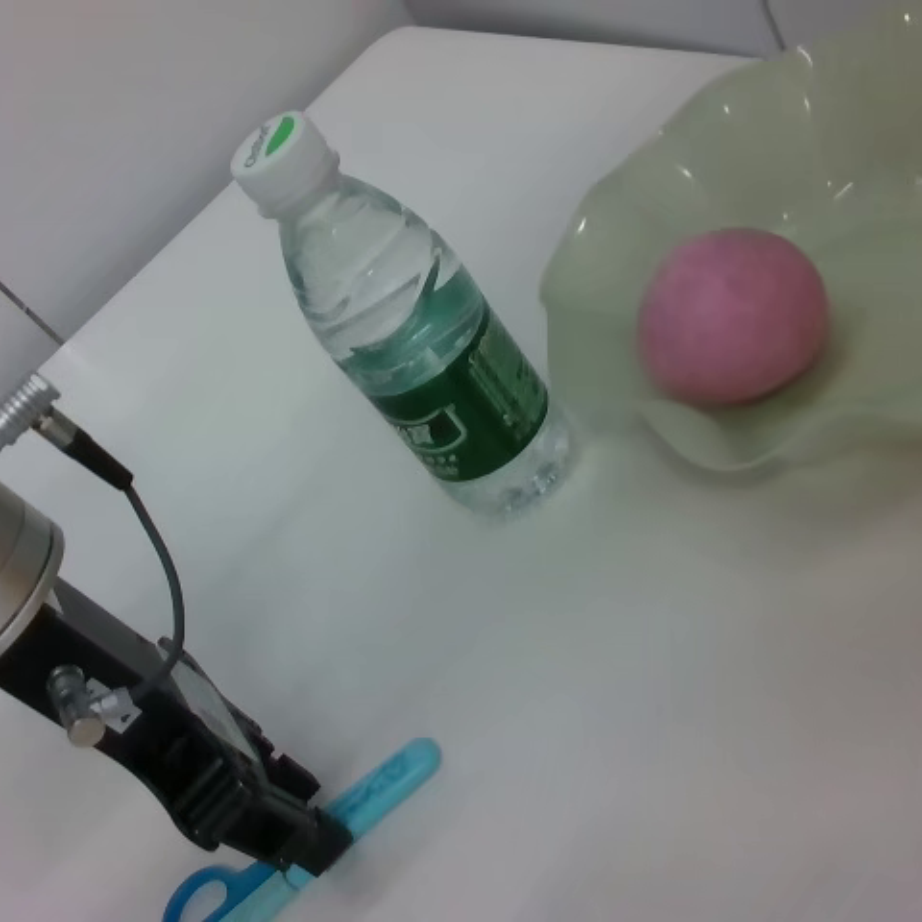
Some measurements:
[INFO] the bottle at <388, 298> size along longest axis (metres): 0.177
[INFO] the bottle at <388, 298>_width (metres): 0.055
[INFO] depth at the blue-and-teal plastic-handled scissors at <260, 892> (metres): 0.415
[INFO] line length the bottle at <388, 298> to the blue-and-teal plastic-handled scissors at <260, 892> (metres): 0.214
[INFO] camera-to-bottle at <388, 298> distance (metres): 0.399
